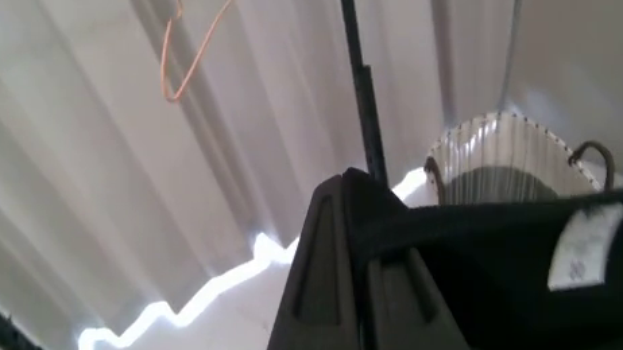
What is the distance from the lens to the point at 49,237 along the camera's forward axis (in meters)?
1.104

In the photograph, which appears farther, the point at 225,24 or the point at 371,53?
the point at 371,53

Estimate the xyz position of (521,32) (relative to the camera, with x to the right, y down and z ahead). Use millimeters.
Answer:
(746, -504, 1587)

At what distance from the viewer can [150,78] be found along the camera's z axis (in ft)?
3.430

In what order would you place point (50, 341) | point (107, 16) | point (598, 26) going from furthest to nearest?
point (598, 26)
point (50, 341)
point (107, 16)

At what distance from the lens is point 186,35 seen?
104.4cm

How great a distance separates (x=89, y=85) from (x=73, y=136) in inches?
5.04

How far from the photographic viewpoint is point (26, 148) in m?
0.998

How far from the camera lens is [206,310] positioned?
1.347 meters

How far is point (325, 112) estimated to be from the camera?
132.0 cm

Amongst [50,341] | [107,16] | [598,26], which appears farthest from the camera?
[598,26]

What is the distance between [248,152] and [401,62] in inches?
21.81

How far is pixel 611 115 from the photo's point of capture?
1.409 m

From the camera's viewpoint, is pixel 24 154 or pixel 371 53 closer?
pixel 24 154

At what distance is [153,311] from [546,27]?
159.1cm

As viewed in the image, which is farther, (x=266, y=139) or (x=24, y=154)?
(x=266, y=139)

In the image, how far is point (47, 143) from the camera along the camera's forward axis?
100.5cm

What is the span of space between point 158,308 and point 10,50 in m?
0.811

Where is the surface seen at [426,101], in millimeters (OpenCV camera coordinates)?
(389, -245, 1496)

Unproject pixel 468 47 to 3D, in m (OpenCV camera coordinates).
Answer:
(0.539, -0.435, 1.530)

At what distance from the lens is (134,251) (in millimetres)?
1203

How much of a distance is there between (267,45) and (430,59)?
1.873ft

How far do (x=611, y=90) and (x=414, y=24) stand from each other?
2.167 ft
